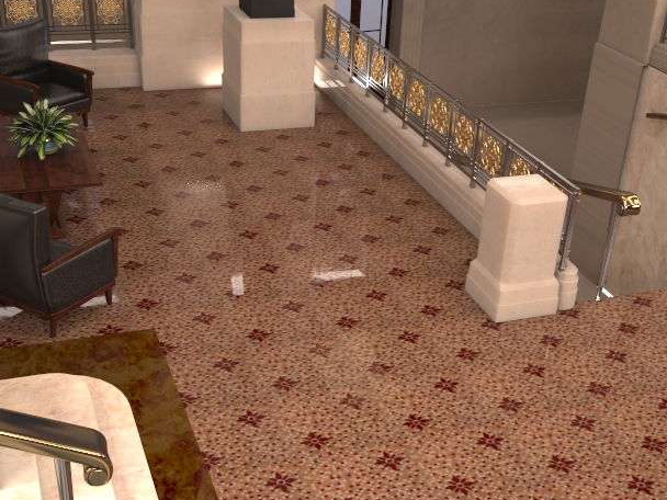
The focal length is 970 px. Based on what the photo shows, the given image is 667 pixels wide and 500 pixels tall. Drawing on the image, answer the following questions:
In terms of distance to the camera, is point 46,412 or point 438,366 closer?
point 46,412

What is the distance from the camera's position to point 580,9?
64.2 ft

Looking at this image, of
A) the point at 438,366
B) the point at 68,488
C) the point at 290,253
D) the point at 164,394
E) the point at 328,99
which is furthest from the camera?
the point at 328,99

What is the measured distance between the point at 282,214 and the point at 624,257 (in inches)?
258

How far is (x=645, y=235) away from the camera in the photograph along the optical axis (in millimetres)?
11993

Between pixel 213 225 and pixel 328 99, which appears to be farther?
pixel 328 99

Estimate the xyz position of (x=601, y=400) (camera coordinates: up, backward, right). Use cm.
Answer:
(-84, -532, 150)

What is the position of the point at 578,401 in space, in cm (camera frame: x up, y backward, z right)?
(-85, -530, 137)

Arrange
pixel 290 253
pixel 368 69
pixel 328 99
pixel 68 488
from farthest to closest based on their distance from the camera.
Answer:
pixel 328 99 → pixel 368 69 → pixel 290 253 → pixel 68 488

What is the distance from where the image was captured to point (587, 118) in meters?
12.9

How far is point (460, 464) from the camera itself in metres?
4.76

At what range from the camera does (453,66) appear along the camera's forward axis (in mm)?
19192

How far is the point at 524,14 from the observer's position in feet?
63.1

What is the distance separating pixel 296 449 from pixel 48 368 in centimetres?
154

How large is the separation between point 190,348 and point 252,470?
1.19m

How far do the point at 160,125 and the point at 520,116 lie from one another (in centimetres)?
1165

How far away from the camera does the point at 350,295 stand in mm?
6289

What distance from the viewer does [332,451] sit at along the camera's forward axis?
4.82m

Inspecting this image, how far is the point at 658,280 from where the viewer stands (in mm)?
11816

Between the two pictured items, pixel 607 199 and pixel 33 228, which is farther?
pixel 607 199

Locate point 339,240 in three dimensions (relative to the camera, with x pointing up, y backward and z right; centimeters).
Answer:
(6, -702, 4)

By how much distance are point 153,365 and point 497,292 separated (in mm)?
2150

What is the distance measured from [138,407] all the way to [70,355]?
2.18 feet
